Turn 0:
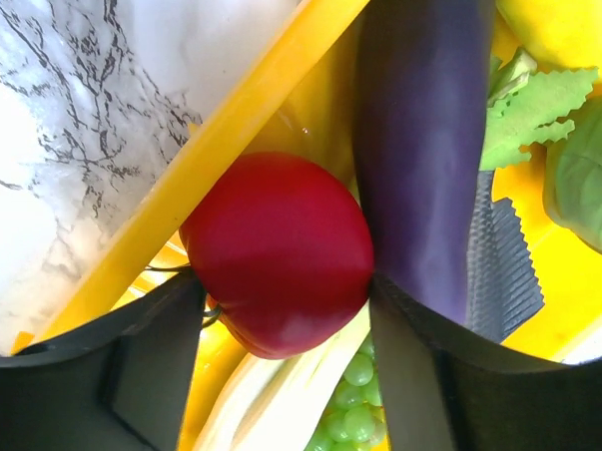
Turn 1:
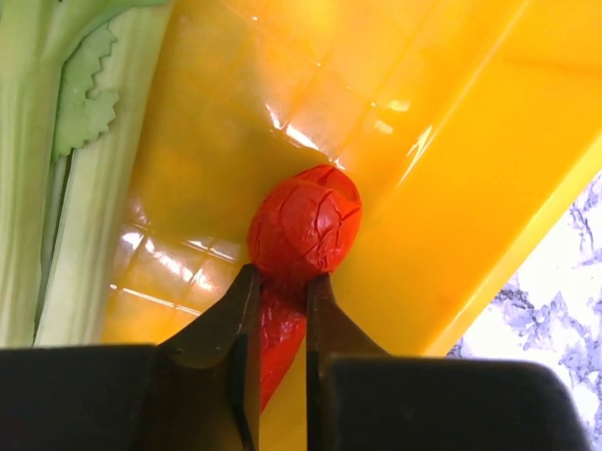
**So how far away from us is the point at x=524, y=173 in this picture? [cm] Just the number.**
12

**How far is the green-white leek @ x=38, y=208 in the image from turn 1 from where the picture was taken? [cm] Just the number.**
11

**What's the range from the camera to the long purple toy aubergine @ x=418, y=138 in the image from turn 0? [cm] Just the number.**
14

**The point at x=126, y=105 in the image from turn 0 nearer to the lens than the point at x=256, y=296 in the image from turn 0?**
No

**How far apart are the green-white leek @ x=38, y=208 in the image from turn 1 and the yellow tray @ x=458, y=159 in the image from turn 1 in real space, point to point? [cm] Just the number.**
14

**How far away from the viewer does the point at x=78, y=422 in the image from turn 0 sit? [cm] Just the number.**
6

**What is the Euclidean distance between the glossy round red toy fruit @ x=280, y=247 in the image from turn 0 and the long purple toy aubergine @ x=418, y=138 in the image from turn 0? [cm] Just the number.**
6

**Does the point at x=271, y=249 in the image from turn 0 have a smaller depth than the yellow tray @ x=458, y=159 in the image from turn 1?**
Yes

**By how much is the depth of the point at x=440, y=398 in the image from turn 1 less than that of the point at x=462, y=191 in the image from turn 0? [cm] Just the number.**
11

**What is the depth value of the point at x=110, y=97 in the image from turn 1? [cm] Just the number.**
10

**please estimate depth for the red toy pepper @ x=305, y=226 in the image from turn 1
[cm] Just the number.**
13

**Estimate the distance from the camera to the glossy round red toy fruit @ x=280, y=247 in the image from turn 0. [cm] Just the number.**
12

